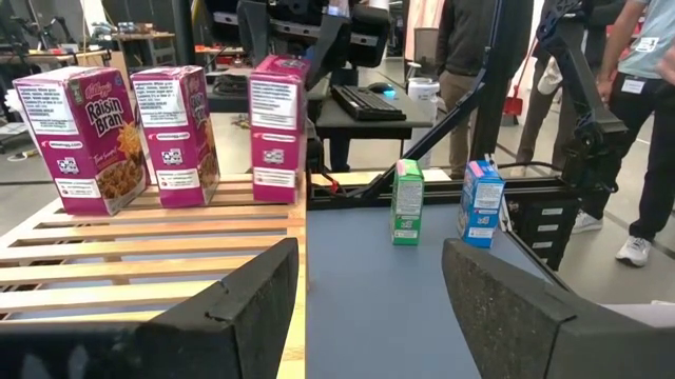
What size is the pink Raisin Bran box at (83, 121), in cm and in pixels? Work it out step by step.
True span ≈ 12.5 cm
Edges: (63, 69), (118, 209)
Span in pixels = √((118 − 63)² + (209 − 69)²) = 150 px
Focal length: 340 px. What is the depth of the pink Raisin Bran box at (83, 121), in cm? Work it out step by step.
Distance from the camera = focal length × true span ÷ span in pixels = 340 × 12.5 ÷ 150 = 28.3 cm
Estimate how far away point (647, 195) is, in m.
1.76
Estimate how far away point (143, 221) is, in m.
0.31
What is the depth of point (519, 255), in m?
0.54
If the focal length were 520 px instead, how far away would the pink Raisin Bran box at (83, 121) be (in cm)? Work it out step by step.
Distance from the camera = focal length × true span ÷ span in pixels = 520 × 12.5 ÷ 150 = 43.3 cm
